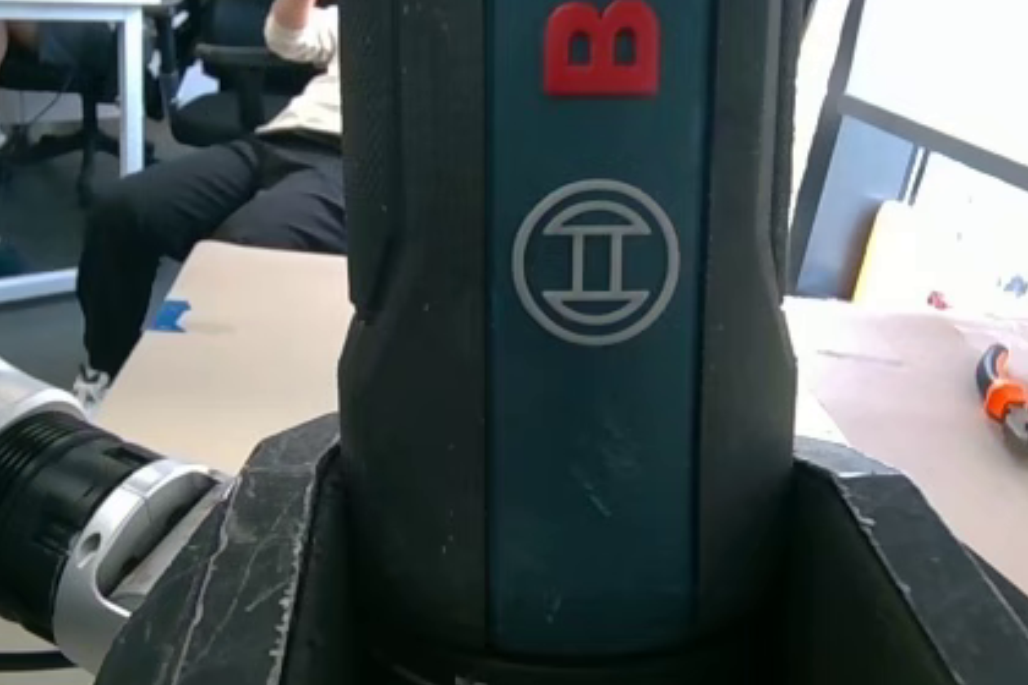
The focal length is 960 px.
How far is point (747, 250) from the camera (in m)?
0.07
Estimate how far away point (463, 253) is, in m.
0.07
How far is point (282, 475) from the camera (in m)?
0.07
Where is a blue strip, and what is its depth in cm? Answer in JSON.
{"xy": [591, 177], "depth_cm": 6.6}
